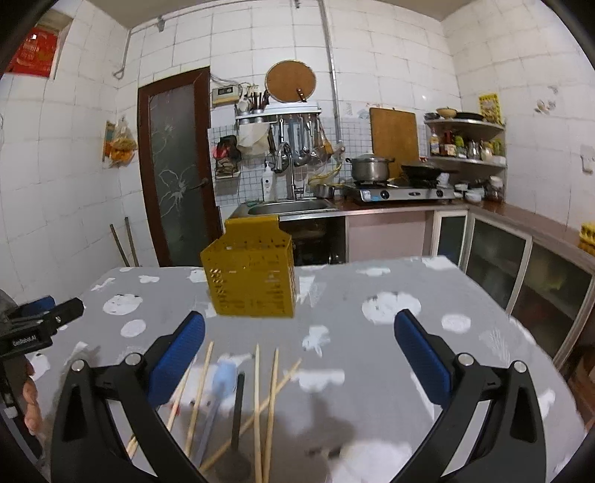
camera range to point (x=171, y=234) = 167.3 centimeters
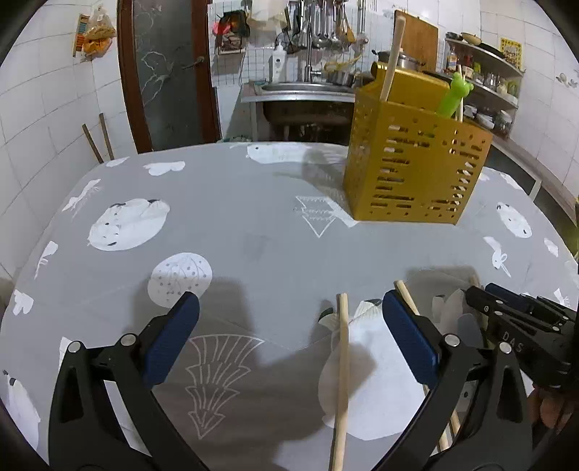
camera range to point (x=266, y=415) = 10.1 centimeters
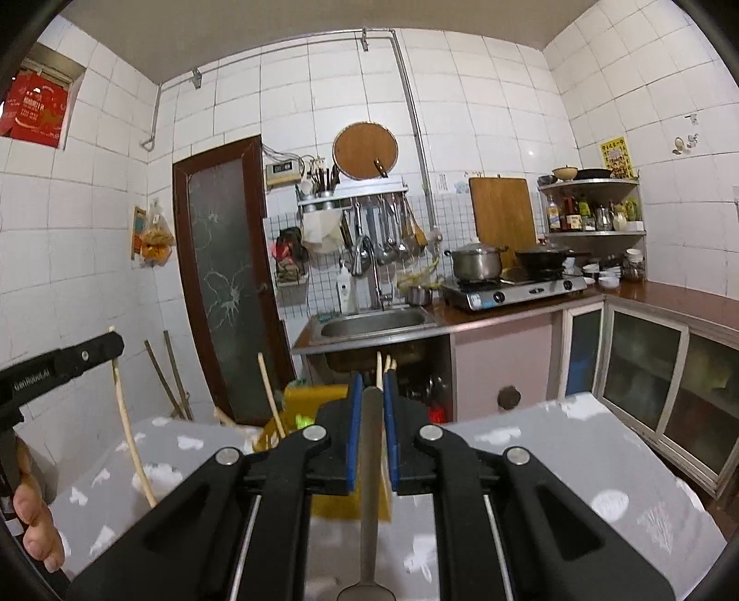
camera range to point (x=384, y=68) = 136.1 centimeters
